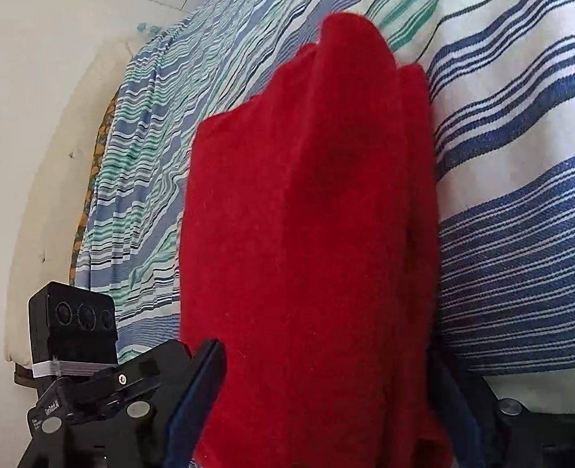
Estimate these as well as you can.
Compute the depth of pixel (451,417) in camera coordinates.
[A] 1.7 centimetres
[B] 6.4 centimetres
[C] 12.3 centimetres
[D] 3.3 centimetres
B
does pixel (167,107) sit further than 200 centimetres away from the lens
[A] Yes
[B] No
B
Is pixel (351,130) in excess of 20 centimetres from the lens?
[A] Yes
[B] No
B
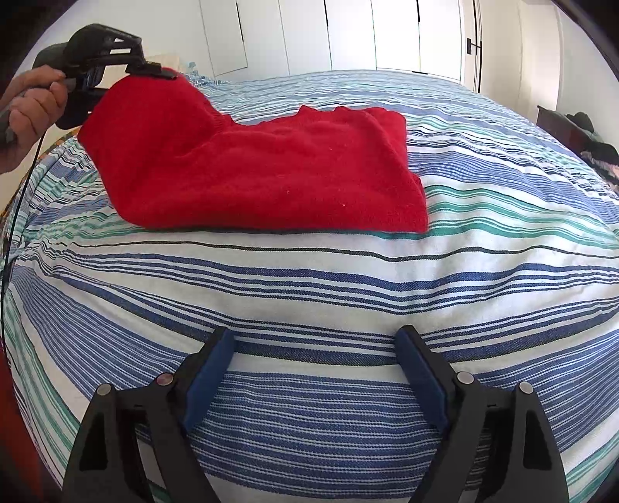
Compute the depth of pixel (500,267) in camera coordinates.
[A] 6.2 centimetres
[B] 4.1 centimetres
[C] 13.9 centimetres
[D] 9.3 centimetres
D
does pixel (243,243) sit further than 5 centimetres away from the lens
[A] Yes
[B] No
A
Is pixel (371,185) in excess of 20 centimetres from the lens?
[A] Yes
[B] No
B
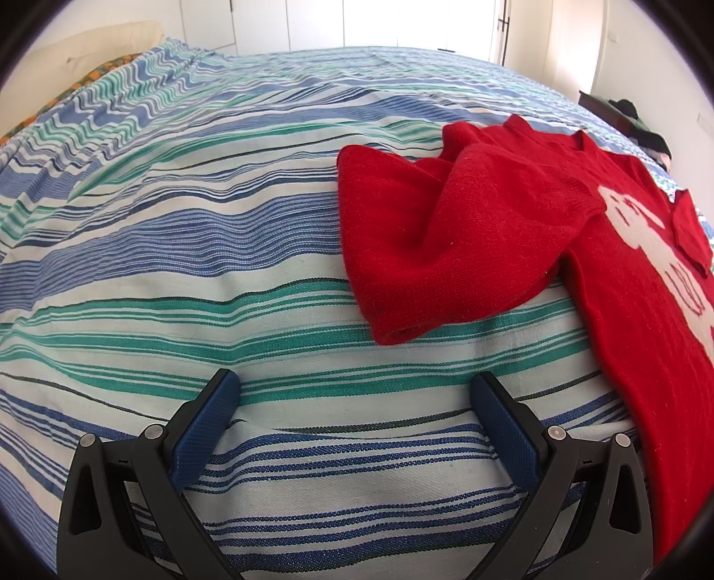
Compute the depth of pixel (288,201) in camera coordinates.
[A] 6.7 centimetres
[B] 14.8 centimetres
B
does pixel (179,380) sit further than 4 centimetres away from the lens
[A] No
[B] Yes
B
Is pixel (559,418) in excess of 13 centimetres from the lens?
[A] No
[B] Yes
A
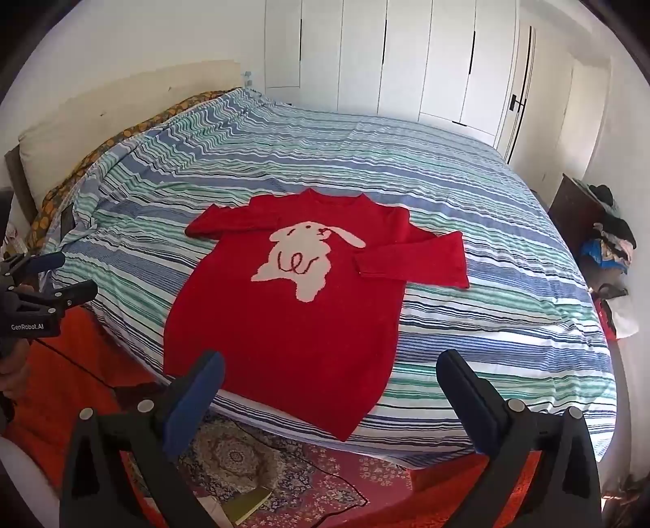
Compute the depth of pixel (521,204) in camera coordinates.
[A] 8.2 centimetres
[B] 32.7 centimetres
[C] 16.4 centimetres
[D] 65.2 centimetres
D
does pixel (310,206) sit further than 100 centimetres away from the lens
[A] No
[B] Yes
A
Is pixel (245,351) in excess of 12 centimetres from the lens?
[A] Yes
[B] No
A
